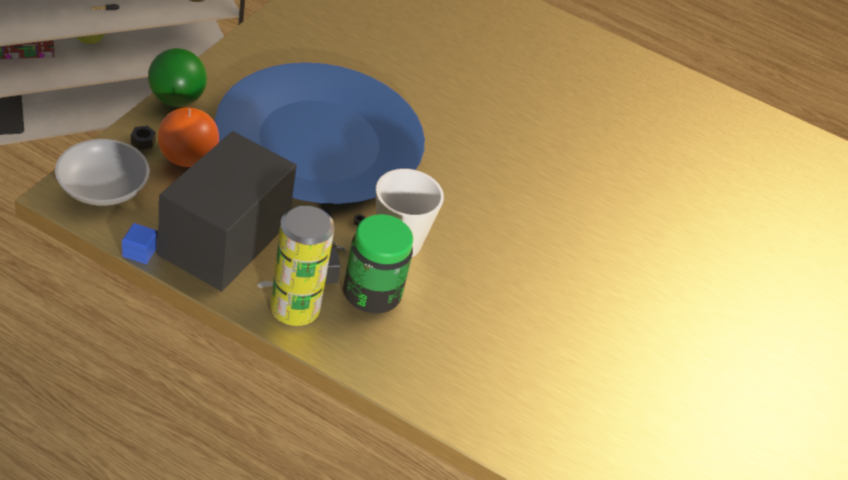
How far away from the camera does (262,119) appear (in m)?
1.45

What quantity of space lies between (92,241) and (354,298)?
290 mm

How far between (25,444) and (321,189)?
98.3cm

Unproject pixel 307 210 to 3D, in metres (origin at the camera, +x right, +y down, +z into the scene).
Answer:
(-0.116, -0.029, 1.170)

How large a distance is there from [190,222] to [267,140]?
0.24m

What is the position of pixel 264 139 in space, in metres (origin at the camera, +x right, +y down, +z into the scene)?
(-0.193, -0.121, 1.423)

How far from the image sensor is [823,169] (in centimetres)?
158.3

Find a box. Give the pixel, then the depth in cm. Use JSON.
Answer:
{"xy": [224, 210], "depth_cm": 120.6}

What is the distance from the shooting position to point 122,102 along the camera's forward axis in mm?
2690

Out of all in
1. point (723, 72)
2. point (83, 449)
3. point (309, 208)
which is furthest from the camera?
point (723, 72)

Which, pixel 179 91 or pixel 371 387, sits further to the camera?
pixel 179 91

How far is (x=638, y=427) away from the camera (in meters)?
1.23

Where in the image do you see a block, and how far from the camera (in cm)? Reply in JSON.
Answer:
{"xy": [140, 243], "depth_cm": 124.3}

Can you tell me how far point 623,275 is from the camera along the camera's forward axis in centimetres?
137.7

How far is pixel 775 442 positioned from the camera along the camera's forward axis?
1245 mm

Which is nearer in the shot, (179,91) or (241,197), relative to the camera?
(241,197)

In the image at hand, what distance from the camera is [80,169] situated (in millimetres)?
1332

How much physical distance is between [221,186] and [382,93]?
0.34 meters

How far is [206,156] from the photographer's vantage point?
1.25m
